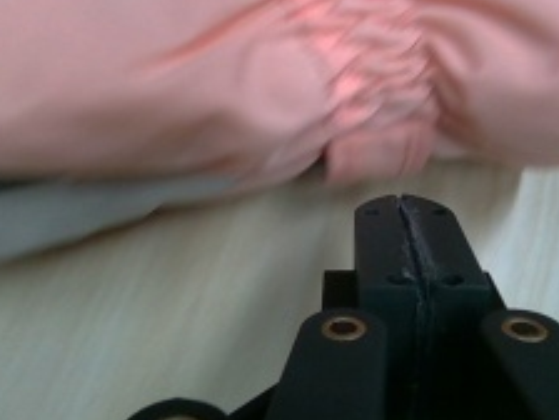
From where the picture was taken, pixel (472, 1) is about 4.5in away.
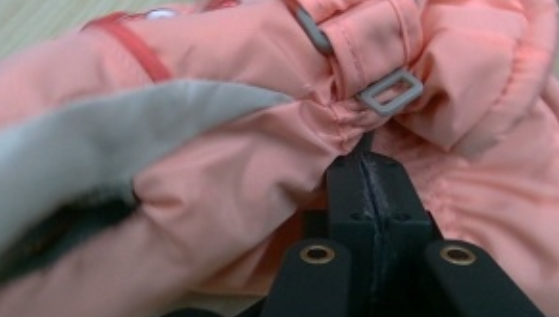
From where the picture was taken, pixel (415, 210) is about 3.2in away.
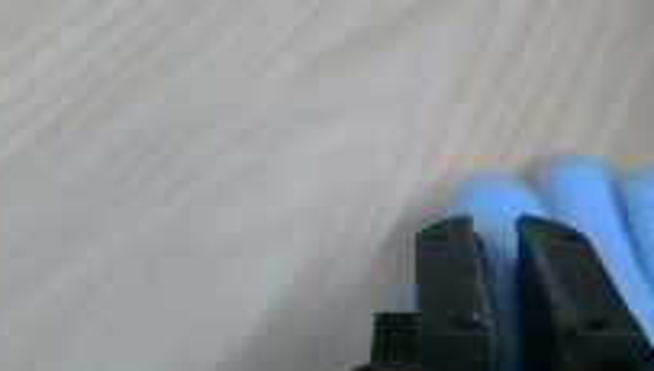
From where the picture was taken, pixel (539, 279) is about 3.5in away.
